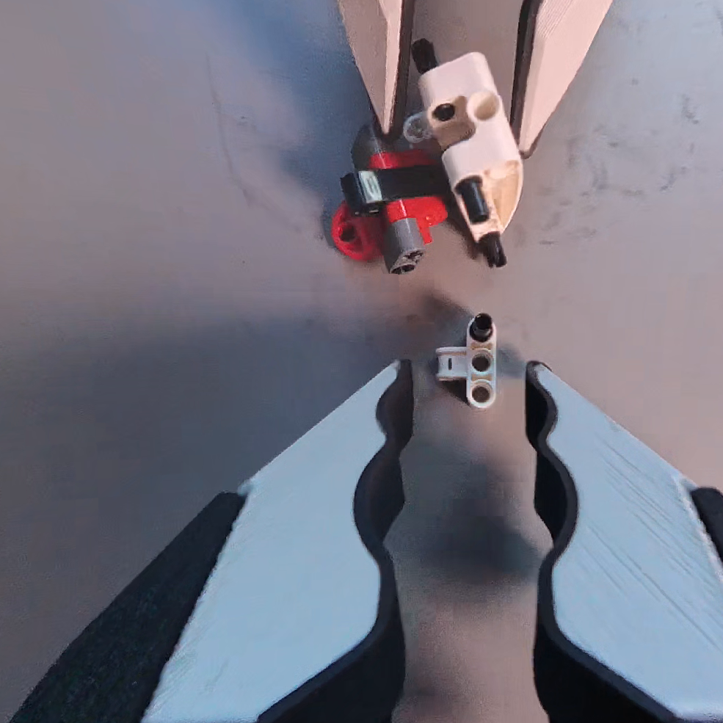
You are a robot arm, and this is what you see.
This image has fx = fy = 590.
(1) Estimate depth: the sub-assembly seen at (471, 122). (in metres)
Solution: Approximately 0.127 m.
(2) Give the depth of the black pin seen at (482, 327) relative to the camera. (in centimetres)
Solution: Approximately 14.7 cm.
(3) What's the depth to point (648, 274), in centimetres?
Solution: Approximately 15.3 cm.
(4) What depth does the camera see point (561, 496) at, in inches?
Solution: Approximately 3.8 in.
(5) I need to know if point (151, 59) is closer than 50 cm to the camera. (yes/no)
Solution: Yes.
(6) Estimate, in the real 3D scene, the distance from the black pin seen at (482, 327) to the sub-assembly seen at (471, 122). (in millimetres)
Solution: Approximately 46 mm.
